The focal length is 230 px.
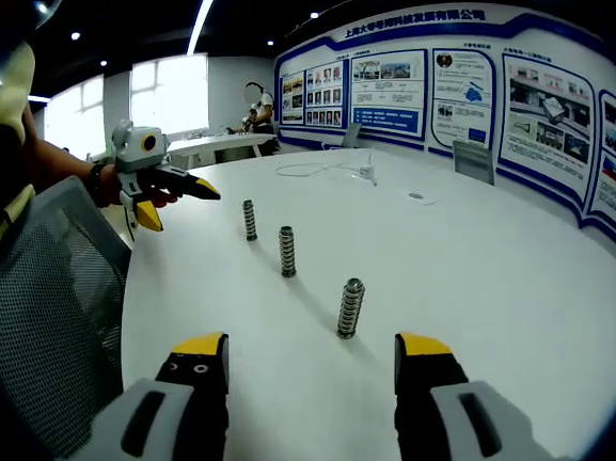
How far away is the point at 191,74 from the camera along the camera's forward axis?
3.221 m

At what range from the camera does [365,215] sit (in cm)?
40.1

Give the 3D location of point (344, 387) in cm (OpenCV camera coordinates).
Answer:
(2.6, 11.4, 13.3)

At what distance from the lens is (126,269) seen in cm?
25.7

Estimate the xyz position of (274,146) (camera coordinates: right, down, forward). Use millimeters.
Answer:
(-549, -1381, 3513)

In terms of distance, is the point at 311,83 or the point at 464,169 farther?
the point at 311,83

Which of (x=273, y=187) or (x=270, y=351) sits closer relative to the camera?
(x=270, y=351)

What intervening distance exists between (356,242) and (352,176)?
0.379m

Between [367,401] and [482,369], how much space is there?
108 mm

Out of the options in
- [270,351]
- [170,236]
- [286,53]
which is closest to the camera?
[270,351]

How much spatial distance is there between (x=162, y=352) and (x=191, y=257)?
0.152m

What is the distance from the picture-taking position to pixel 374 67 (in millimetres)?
2160

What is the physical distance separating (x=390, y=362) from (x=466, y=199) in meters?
0.564

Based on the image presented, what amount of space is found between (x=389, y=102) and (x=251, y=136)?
5.402 feet

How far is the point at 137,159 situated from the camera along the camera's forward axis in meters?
0.233

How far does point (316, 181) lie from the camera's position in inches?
23.14

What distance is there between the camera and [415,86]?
6.019 feet

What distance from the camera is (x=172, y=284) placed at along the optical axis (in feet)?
0.744

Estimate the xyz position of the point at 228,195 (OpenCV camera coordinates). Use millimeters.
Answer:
(-183, -80, 496)

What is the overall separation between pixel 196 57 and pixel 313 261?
503.7 centimetres

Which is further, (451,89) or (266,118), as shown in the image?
(266,118)

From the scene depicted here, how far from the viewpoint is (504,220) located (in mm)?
400

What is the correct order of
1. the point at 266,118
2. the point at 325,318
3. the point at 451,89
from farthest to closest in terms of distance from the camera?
the point at 266,118 → the point at 451,89 → the point at 325,318
